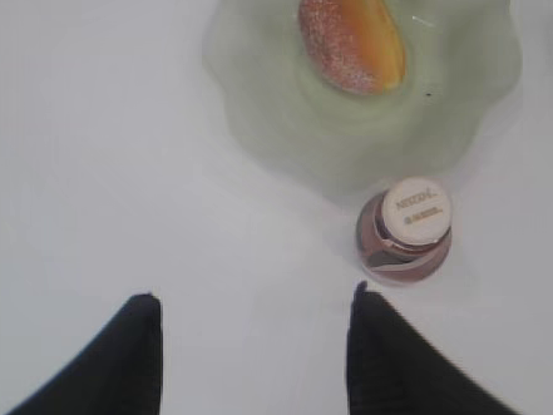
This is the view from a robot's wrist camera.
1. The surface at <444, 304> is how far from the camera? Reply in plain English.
Approximately 445 millimetres.
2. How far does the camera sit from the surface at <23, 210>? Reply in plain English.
I'd estimate 495 millimetres.
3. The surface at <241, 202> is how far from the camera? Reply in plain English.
I'd say 474 millimetres.
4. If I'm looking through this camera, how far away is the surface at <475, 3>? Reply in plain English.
Somewhere near 439 millimetres.
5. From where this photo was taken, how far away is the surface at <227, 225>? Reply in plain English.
Roughly 472 millimetres from the viewpoint.
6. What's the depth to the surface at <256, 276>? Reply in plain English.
I'd say 463 millimetres.
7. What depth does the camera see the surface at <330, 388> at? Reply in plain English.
Estimated at 444 millimetres.
